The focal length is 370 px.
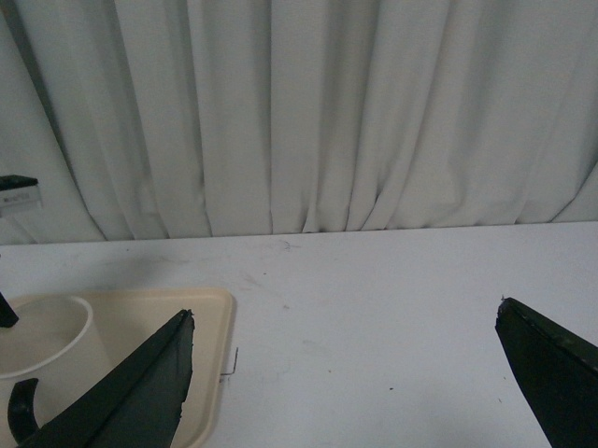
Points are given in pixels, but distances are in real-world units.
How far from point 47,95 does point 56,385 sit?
373 millimetres

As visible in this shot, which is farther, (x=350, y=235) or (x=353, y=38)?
(x=350, y=235)

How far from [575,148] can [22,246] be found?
2.919 feet

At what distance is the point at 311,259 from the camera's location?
1.876ft

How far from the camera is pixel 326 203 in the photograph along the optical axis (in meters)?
0.601

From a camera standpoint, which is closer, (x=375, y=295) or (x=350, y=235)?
(x=375, y=295)

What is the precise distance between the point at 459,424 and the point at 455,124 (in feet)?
1.266

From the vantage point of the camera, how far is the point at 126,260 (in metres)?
0.573

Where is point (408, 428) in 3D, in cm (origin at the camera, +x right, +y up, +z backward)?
(10.1, -18.6, -34.2)

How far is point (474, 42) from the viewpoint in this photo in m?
0.471

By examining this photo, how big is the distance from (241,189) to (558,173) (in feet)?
1.640

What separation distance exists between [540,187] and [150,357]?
67.9 centimetres

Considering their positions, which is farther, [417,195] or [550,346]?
[417,195]

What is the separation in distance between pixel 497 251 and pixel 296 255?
31.9 cm

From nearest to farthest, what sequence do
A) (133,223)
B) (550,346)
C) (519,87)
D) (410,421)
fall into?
1. (550,346)
2. (410,421)
3. (519,87)
4. (133,223)

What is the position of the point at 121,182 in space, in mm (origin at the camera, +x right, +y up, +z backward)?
(-258, 67, -534)

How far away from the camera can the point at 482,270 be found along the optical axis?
0.548 meters

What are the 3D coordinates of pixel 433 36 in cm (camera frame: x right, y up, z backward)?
(16.1, 23.1, -44.3)

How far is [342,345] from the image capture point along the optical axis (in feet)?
1.403

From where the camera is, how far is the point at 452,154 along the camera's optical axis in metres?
0.558

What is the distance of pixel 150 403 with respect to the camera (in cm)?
7.6

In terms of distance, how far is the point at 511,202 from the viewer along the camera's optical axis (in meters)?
0.613

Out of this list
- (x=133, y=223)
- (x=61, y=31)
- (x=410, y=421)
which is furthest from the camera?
(x=133, y=223)
